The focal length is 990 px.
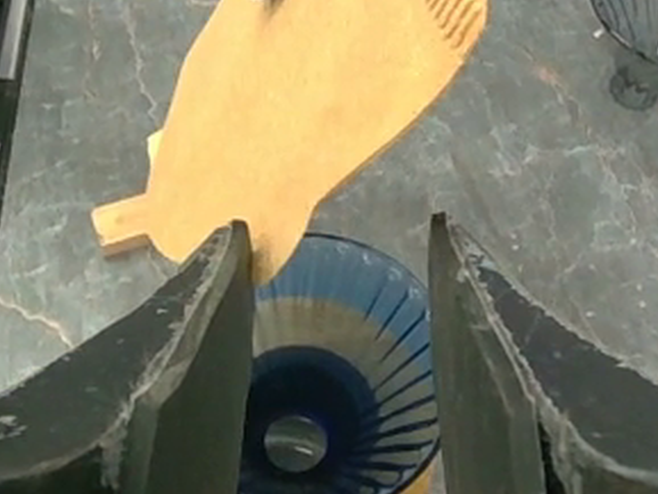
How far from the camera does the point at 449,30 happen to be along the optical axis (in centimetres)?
12.5

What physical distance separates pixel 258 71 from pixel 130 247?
1.226 feet

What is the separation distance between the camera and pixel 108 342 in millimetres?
99

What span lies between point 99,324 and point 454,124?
24.5 cm

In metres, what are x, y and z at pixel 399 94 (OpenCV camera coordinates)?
(0.010, -0.021, 0.135)

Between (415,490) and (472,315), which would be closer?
(472,315)

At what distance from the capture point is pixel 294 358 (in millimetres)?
373

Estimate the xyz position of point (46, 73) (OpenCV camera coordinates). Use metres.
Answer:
(-0.174, -0.108, 0.604)

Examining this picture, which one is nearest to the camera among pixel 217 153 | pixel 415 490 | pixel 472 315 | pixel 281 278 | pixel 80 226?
pixel 472 315

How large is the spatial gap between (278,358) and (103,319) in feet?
0.615

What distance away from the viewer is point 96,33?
2.046 feet

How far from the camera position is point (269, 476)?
14.22 inches

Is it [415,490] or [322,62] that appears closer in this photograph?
[322,62]

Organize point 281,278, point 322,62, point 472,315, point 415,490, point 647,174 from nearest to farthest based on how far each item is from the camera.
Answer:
point 472,315 → point 322,62 → point 415,490 → point 281,278 → point 647,174

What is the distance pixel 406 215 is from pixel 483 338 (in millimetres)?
478

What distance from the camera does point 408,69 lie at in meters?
0.134

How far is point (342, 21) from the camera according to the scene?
0.158m

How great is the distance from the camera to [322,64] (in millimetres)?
162

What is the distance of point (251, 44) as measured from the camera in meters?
0.192

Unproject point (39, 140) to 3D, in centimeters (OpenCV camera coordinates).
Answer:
(-17.0, -6.4, 58.0)

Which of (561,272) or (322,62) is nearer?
(322,62)

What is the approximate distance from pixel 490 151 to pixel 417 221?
0.232 feet

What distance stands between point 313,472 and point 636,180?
32.7cm
